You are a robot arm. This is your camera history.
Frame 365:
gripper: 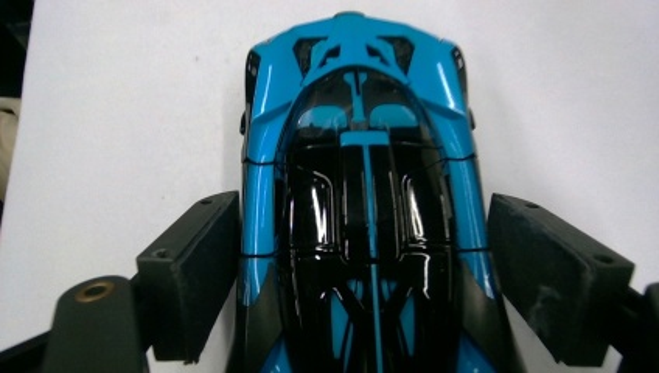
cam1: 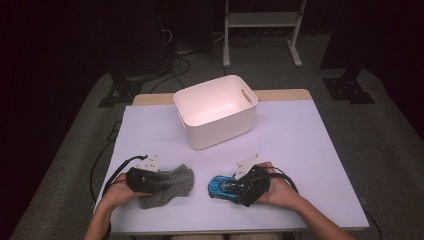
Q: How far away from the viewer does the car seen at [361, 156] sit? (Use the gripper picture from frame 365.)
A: 0.077 m
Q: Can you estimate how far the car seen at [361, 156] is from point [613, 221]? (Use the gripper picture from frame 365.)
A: 0.092 m
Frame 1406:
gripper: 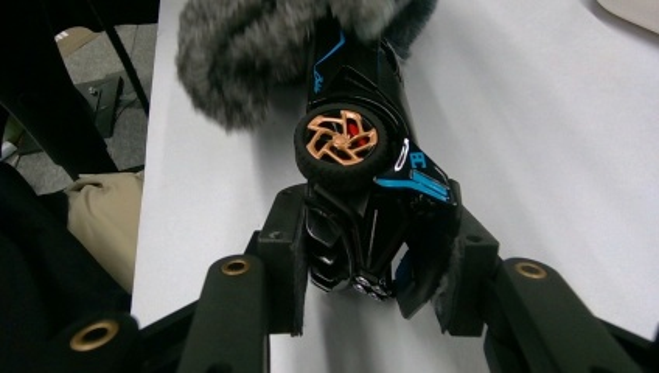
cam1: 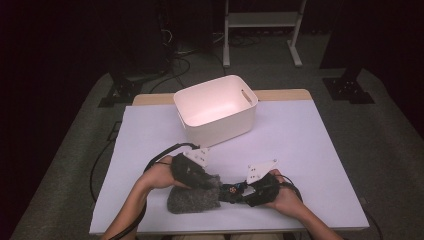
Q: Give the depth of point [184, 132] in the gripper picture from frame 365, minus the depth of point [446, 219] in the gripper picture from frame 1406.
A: 0.051 m
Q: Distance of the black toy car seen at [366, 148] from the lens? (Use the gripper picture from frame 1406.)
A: 0.066 m
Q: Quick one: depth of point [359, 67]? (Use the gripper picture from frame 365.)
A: 0.085 m
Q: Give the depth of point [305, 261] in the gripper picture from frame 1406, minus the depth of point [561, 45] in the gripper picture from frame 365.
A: -0.053 m
